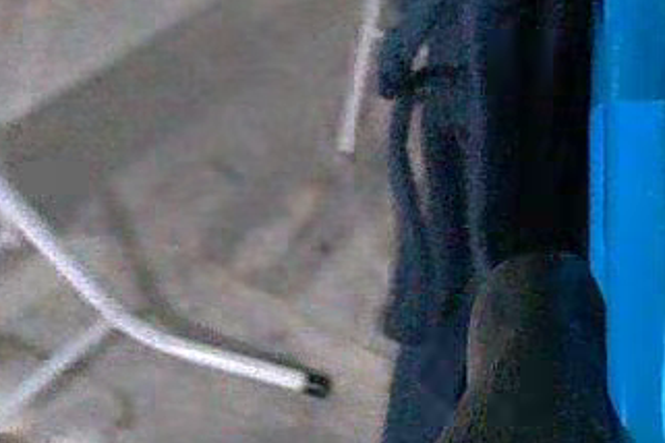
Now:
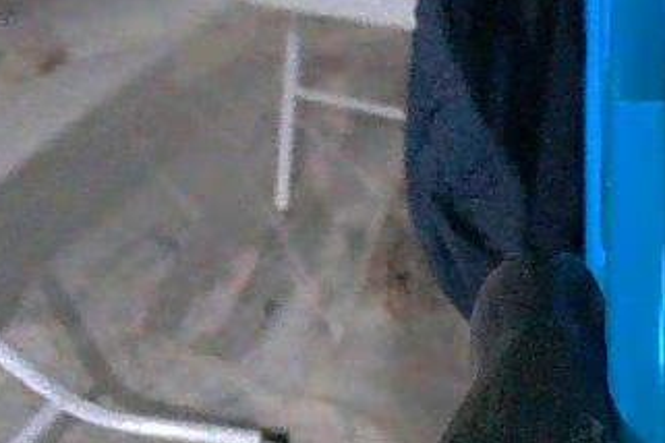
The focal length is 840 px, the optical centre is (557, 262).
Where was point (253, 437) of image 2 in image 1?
[296, 377]
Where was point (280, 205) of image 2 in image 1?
[345, 148]
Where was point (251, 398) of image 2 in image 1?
[298, 338]
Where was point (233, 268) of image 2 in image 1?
[291, 204]
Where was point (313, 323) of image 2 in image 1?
[368, 271]
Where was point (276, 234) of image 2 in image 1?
[338, 176]
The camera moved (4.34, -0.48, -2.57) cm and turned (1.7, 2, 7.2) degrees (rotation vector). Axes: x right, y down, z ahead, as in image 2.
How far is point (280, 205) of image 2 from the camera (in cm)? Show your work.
In image 1: (345, 148)
Lens distortion: small
Without the rotation = (345, 148) rotated by (-1.7, -2, -7.2) degrees = (303, 202)
Parallax in x = 303 − 280 = 23 px
Pixels from centre = 303 − 557 = -254 px
Depth = (focal length × move right − pixels from centre × move ahead) / parallax = (840 × 4.34 − (-254) × (-2.57)) / 23 = (3645.6 − 652.78) / 23 = 2992.82 / 23 = 130.1 cm
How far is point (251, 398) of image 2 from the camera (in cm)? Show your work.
In image 1: (298, 338)
Lens distortion: small
Without the rotation = (298, 338) rotated by (-1.7, -2, -7.2) degrees = (278, 398)
Parallax in x = 278 − 251 = 27 px
Pixels from centre = 278 − 557 = -279 px
Depth = (focal length × move right − pixels from centre × move ahead) / parallax = (840 × 4.34 − (-279) × (-2.57)) / 27 = (3645.6 − 717.03) / 27 = 2928.57 / 27 = 108.5 cm
